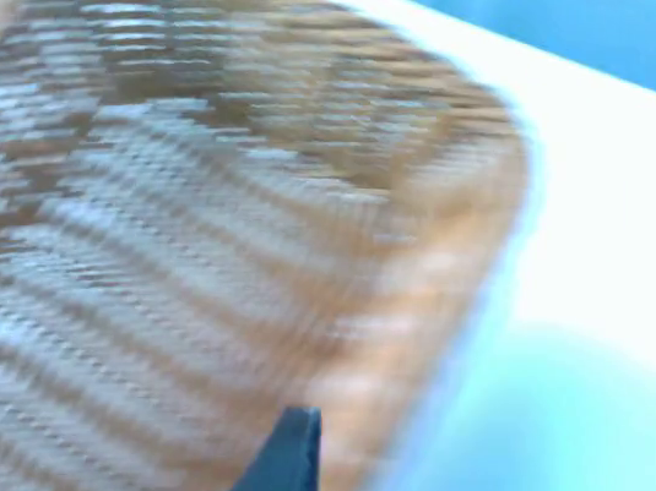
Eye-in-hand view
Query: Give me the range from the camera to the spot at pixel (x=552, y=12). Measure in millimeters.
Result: I'd say 458 millimetres.
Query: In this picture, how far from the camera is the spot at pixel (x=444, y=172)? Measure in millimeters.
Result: Its depth is about 385 millimetres.
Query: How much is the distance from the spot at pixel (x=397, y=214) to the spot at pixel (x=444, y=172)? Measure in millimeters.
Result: About 34 millimetres, straight-line.
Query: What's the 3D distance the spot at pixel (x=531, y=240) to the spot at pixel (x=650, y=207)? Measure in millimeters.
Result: It comes to 65 millimetres.
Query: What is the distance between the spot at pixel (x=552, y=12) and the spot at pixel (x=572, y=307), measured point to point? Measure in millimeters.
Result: I get 194 millimetres.
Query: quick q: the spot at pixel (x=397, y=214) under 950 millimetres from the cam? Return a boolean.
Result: true
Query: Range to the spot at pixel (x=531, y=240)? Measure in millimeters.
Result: The spot at pixel (x=531, y=240) sits about 387 millimetres away.
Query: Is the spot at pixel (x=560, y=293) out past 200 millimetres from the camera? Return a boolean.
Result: true
